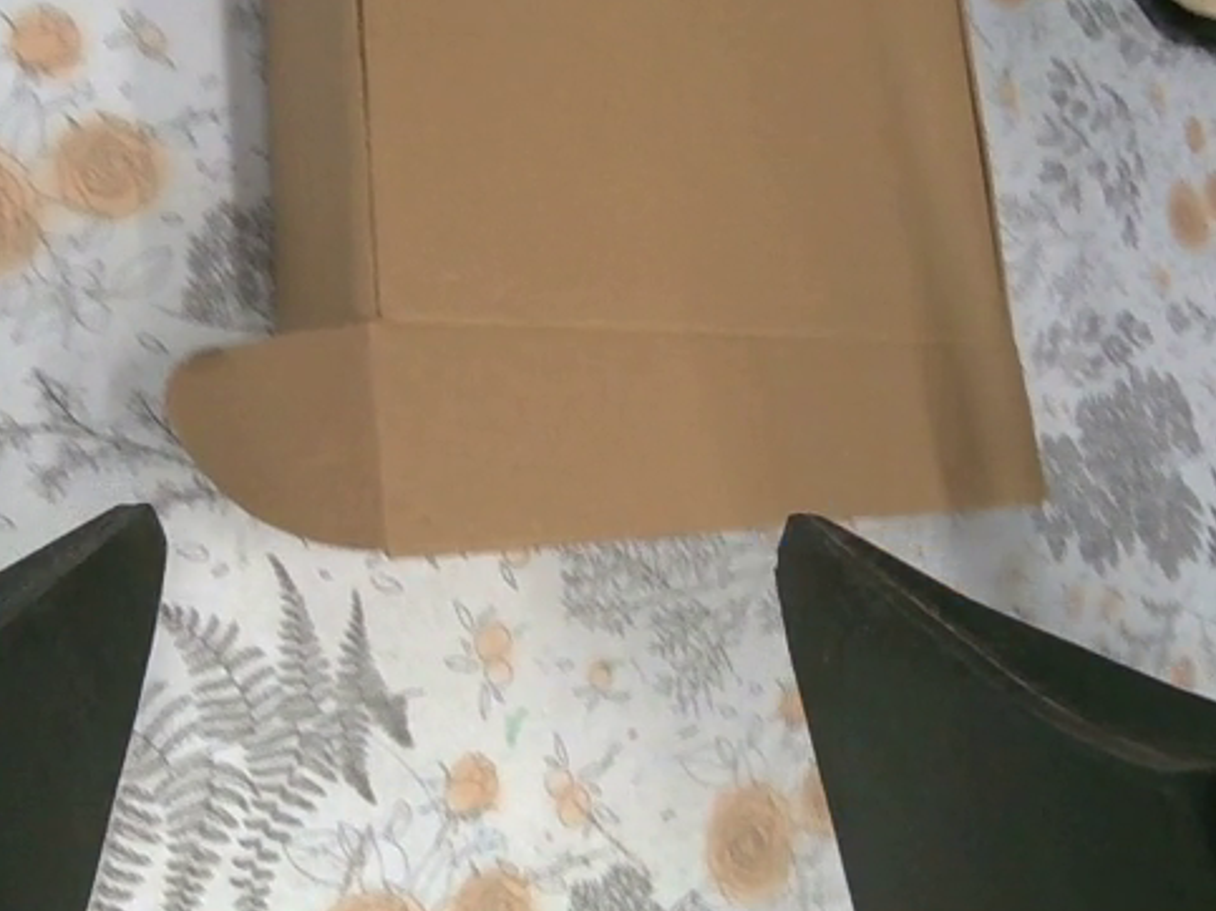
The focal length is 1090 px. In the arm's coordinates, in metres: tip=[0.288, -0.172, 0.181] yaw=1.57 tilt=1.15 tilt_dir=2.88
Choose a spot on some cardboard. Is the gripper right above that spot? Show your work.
Cardboard: at (645, 328)
Going straight down, the gripper lands at: (165, 573)
Offset right in the image: about 0.114 m
Offset up in the image: about 0.070 m
Image right, in the arm's axes = (cos(yaw), sin(yaw)) = (cos(1.57), sin(1.57)) = (0.001, 1.000)
Image up, in the arm's axes = (-sin(yaw), cos(yaw)) = (-1.000, 0.001)
Move = offset right * image right + offset up * image up = 0.114 * (0.001, 1.000) + 0.070 * (-1.000, 0.001) = (-0.070, 0.114) m
Target = tip + move = (0.288, -0.172) + (-0.070, 0.114) = (0.218, -0.058) m
Length of the move = sqrt((-0.070)^2 + 0.114^2) = 0.134 m
Lined up (within 0.02 m)? 0.134 >= 0.02, so no
